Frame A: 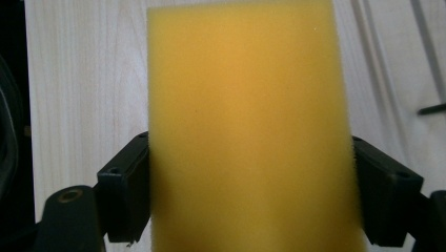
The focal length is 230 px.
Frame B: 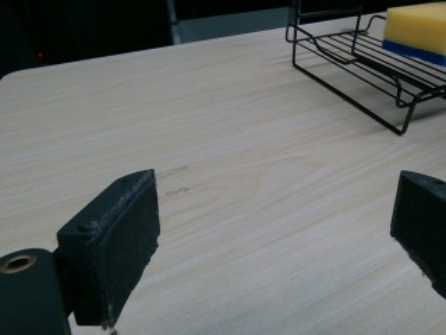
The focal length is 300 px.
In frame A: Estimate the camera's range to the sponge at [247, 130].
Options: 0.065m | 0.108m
0.065m
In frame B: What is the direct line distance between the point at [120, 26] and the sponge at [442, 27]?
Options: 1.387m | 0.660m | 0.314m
1.387m
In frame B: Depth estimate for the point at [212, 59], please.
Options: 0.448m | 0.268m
0.448m
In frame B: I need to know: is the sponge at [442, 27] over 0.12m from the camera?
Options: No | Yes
Yes
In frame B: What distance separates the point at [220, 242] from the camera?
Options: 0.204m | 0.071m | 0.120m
0.204m
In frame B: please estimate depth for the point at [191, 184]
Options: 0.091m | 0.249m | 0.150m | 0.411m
0.249m
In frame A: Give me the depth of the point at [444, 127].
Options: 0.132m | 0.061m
0.132m
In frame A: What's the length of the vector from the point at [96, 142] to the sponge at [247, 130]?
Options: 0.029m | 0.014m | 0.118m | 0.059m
0.118m
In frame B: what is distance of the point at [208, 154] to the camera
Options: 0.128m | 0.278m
0.278m
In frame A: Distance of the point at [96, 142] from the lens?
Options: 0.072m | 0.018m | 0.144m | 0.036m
0.144m
